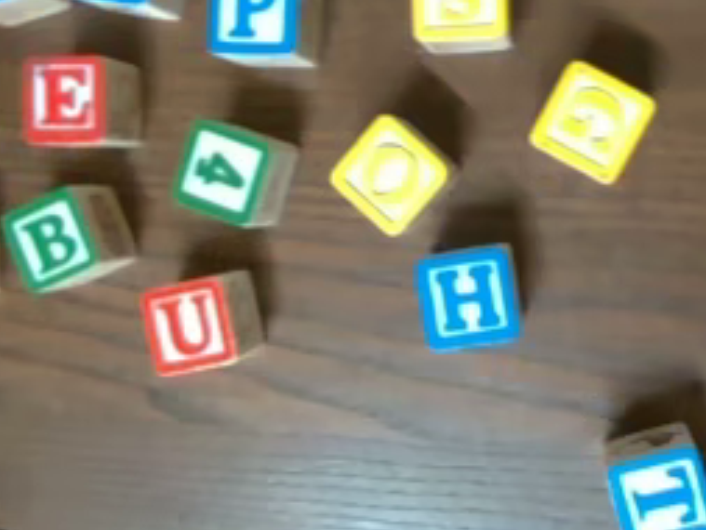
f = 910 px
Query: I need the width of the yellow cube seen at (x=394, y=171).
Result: 1.3 in
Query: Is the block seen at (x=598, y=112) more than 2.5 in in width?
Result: no
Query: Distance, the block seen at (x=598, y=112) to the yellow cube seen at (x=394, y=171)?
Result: 2.7 in
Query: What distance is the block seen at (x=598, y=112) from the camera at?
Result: 11.3 in
